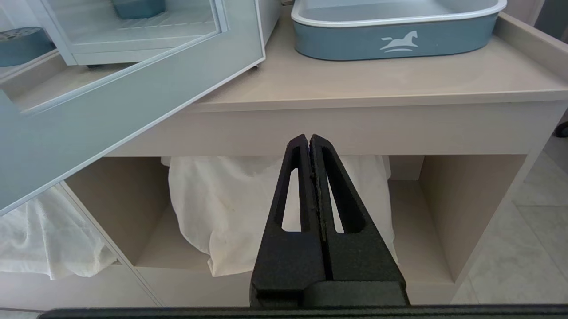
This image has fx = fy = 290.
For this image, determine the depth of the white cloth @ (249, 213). ~681mm
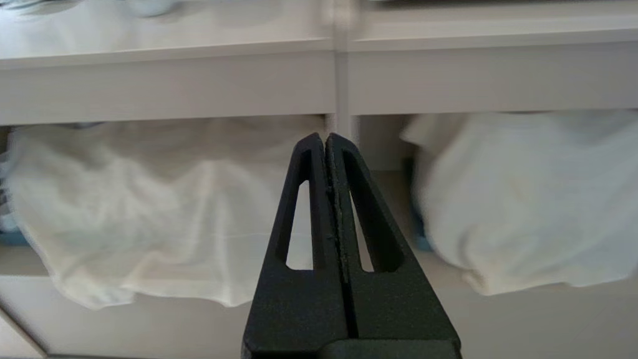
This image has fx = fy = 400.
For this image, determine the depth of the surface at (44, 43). ~513mm
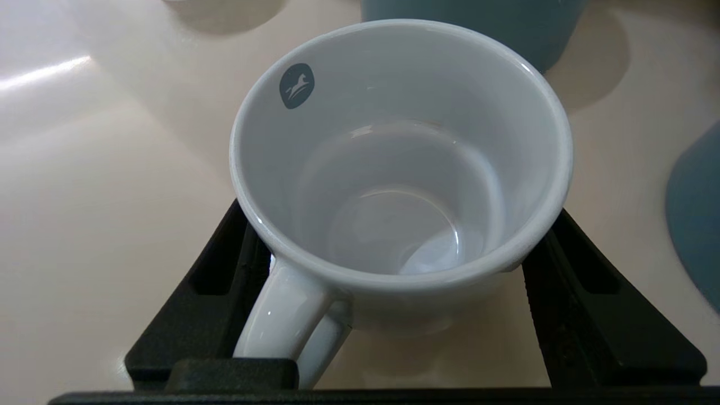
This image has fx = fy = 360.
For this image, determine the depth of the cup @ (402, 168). ~128mm
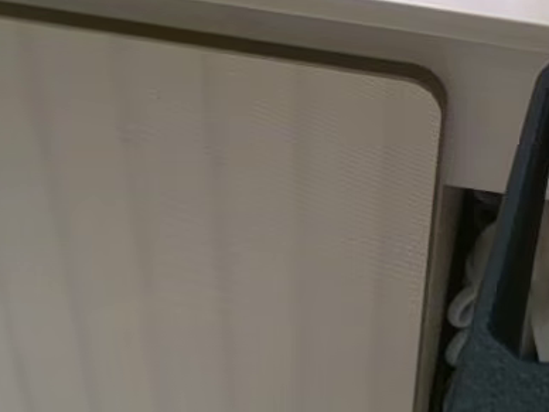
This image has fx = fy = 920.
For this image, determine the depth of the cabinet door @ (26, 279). ~585mm
